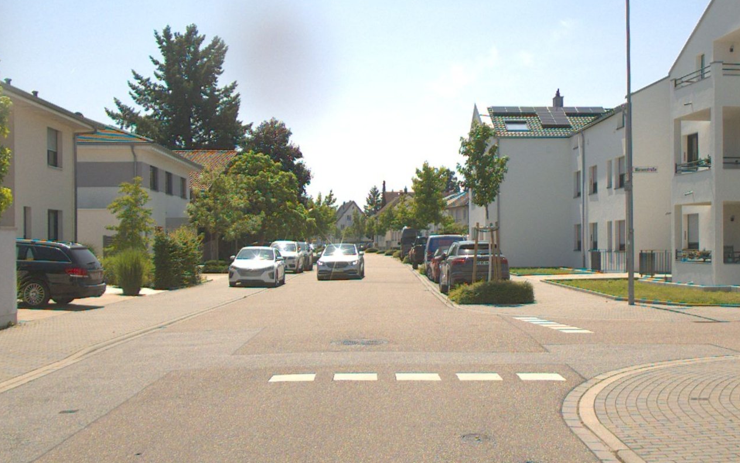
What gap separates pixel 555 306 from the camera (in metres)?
21.7

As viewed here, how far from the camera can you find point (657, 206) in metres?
41.9

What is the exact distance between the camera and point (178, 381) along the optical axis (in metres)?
10.7

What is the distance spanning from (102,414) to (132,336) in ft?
25.8

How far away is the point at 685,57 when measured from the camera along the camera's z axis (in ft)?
115

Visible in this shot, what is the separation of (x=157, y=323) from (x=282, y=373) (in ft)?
29.2

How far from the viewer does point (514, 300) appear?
23886mm

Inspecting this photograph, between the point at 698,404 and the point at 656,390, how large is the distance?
0.79m

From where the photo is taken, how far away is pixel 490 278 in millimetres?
25152

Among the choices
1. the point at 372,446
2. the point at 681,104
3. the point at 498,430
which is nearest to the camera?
the point at 372,446

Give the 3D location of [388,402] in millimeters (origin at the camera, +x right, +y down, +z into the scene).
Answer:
(173, 1533, 8864)

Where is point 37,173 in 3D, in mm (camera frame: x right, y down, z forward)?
(-11599, -1934, 34123)

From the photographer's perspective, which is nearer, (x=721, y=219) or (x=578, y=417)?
(x=578, y=417)

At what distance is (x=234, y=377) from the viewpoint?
10807 mm

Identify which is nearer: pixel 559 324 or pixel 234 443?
pixel 234 443

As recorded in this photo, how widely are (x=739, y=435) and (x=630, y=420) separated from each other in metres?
1.02

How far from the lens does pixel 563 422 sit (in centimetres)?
793

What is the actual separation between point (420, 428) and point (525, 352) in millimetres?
5207

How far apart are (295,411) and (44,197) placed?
28513mm

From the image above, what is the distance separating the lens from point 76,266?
921 inches

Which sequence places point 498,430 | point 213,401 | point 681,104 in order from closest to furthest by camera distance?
1. point 498,430
2. point 213,401
3. point 681,104

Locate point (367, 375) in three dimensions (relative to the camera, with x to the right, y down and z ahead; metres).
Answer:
(-0.03, 1.54, 10.56)

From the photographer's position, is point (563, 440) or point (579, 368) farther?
point (579, 368)
